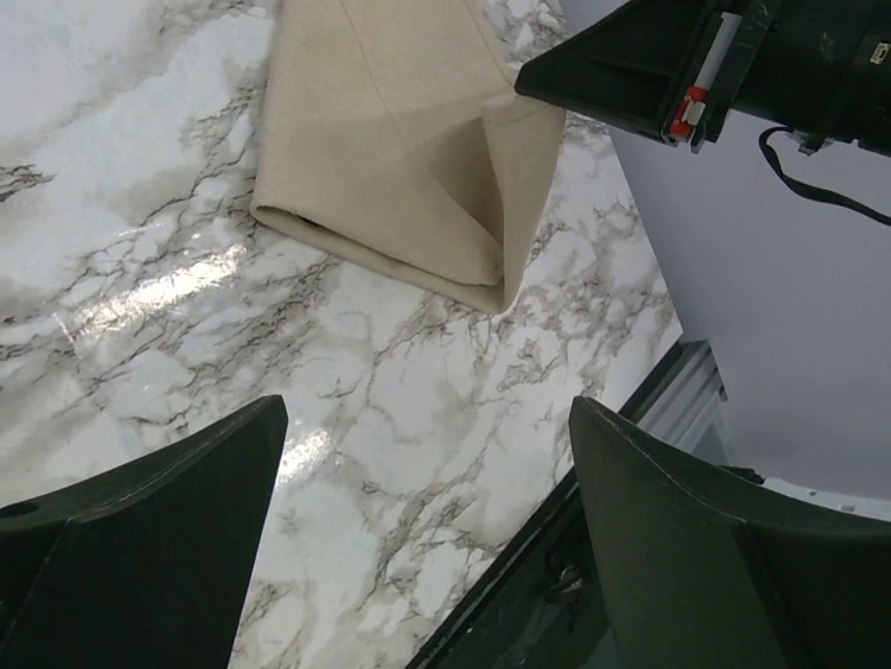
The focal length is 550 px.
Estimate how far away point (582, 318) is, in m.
0.57
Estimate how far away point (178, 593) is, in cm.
9.2
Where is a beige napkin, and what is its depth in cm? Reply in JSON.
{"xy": [407, 163], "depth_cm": 43.9}
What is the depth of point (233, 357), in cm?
33.2
